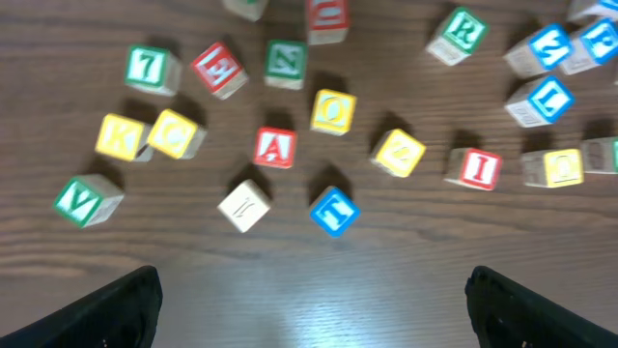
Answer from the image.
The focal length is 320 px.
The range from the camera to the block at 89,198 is 24.3 cm.
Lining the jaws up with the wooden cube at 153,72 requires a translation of 12.3 cm left and 3.6 cm up.
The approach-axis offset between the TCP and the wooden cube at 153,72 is 18.1 cm.
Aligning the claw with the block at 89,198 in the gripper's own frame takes 17.3 cm left and 5.2 cm down.
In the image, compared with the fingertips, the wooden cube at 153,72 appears higher.
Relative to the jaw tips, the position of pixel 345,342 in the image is lower.
